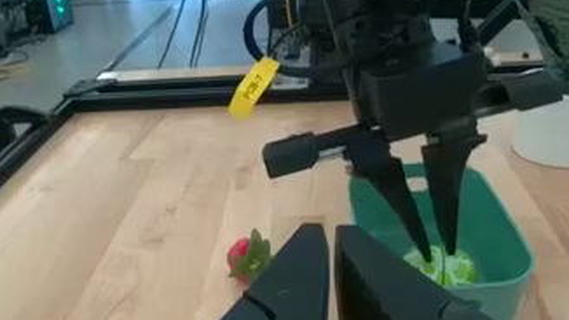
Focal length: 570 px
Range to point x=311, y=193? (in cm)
55.5 cm.
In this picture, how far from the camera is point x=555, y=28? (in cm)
51.7 cm.
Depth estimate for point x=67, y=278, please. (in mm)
457 mm.
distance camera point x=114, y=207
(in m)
0.557 m.
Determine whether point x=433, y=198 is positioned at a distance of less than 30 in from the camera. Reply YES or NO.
YES.
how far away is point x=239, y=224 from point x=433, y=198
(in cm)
21.2 cm.
